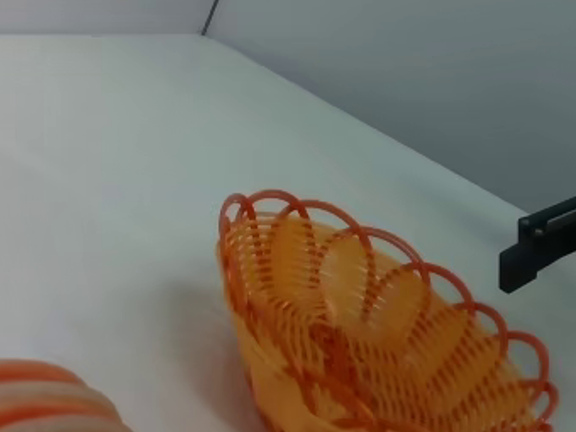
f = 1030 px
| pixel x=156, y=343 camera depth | 42.4 cm |
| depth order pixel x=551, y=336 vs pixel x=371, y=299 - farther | Pixel x=551, y=336 |
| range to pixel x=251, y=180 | 65.8 cm |
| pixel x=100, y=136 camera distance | 61.3 cm |
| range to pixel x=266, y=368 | 37.1 cm |
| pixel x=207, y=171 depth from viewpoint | 63.6 cm |
